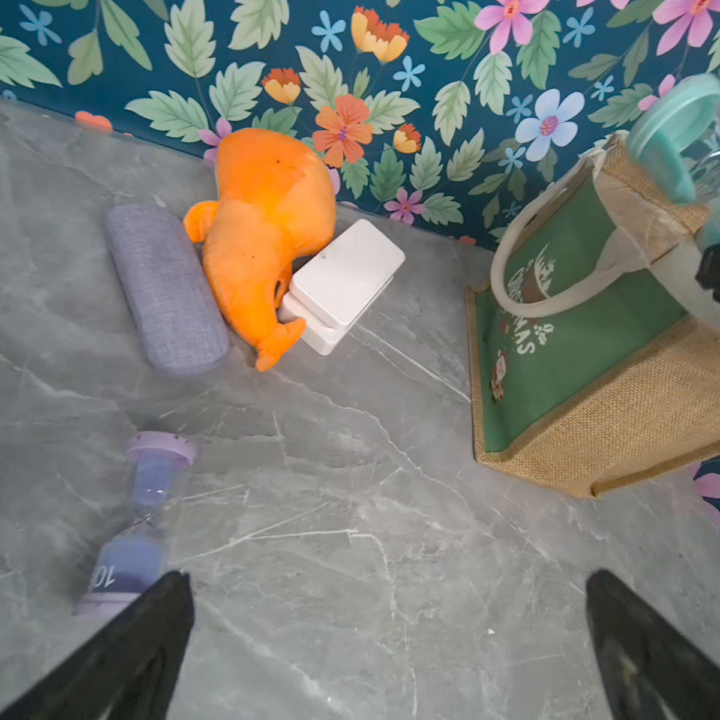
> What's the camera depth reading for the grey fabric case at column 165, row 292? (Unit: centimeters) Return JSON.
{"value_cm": 31.5}
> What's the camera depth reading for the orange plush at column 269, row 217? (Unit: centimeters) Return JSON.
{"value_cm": 36.0}
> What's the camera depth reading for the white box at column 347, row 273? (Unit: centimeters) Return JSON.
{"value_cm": 39.5}
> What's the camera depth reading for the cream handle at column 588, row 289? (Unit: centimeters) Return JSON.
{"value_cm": 32.6}
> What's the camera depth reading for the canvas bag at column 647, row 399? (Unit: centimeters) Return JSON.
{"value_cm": 32.6}
